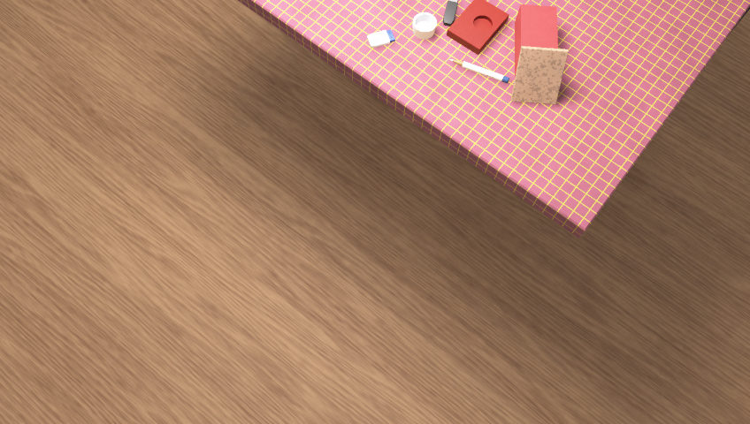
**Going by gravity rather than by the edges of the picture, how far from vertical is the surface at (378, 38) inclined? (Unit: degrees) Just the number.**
89

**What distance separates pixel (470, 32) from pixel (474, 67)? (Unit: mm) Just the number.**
55

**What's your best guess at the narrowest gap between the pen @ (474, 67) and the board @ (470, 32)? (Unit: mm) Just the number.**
21

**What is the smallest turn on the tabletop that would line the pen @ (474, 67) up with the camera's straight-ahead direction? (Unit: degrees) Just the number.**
69

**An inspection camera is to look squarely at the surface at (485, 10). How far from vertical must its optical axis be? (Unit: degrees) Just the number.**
0

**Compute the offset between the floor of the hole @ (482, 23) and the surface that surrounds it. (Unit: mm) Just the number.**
7

